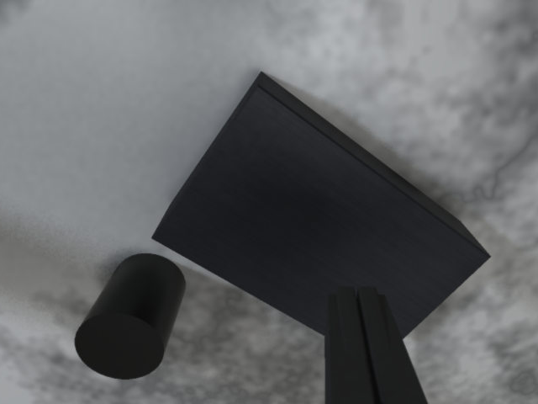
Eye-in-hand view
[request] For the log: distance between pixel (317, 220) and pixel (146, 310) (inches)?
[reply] 3.2 inches
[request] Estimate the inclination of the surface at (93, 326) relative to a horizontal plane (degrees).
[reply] 0 degrees
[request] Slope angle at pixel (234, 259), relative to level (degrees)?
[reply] 0 degrees
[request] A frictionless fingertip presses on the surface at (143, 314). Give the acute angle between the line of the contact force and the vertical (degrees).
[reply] 90 degrees
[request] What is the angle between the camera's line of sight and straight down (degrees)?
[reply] 25 degrees
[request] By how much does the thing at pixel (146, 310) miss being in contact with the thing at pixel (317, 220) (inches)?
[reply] 1.1 inches
